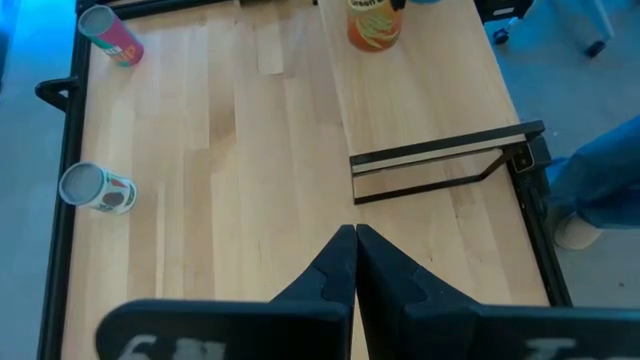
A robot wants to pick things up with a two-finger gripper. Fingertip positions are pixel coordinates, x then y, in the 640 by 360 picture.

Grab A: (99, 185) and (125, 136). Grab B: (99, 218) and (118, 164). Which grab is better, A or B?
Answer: B

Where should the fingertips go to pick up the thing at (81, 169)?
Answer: [[83, 214], [110, 164]]

